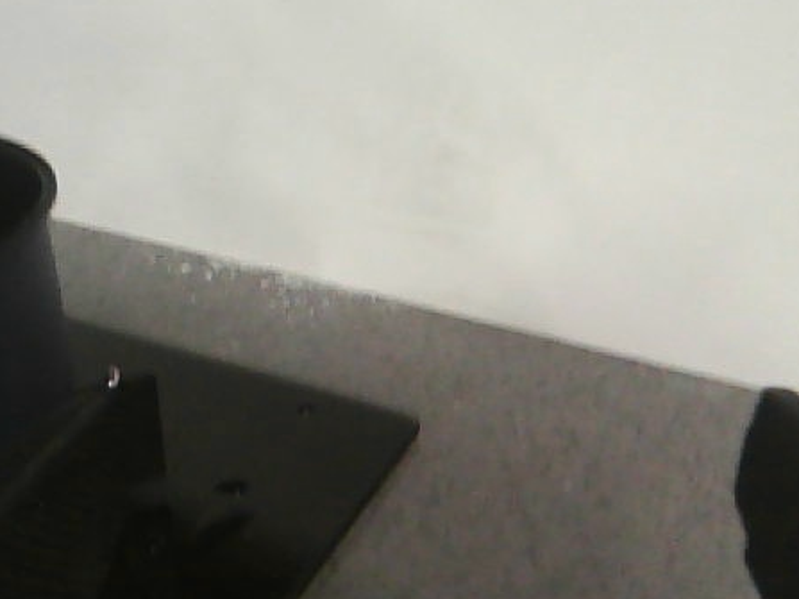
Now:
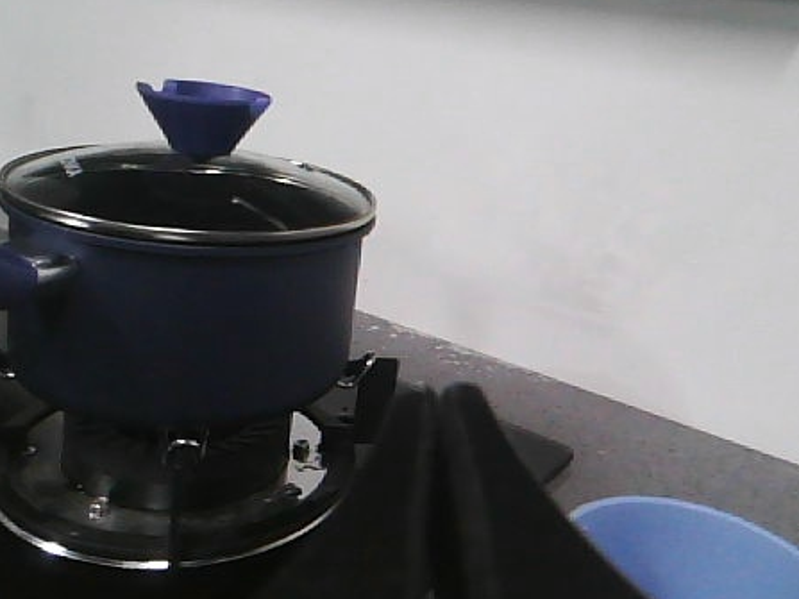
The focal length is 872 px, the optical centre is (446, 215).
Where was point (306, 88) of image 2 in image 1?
out of view
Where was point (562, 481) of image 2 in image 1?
[403, 471]
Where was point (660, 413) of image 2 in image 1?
[530, 330]
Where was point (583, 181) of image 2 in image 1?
[403, 63]
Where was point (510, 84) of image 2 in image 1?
out of view
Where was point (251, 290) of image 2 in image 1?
out of view
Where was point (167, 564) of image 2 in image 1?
out of view
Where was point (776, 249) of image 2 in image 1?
[644, 127]
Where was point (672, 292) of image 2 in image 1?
[527, 190]
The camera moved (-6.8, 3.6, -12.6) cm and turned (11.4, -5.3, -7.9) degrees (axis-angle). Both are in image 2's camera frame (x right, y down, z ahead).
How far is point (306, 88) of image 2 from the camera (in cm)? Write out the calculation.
Match in image 1: out of view, so can't triangulate
Estimated depth ~ 70.7 cm
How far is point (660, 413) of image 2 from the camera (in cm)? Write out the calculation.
Match in image 1: (530, 330)
Lens distortion: small
Without the rotation = (530, 330) rotated by (-11.4, 5.3, 7.9) degrees = (588, 533)
Disparity in y = 533 - 413 = 120 px
Pixels from centre = 533 - 215 = 318 px
Depth = (focal length * move down - pixels from centre * move ahead) / disparity = (872 * 3.6 - 318 * (-12.6)) / 120 = (3139.2 - (-4006.8)) / 120 = 7146 / 120 = 59.5 cm
